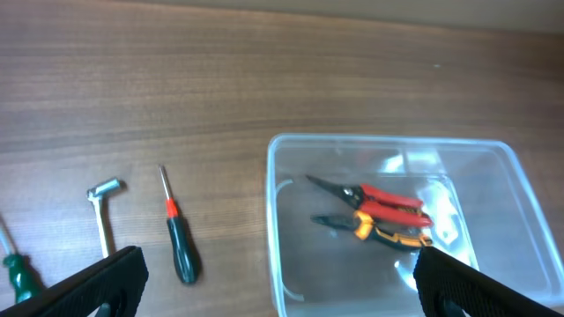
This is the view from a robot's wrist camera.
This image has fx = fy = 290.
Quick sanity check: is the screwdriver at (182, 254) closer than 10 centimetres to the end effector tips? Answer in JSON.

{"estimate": false}

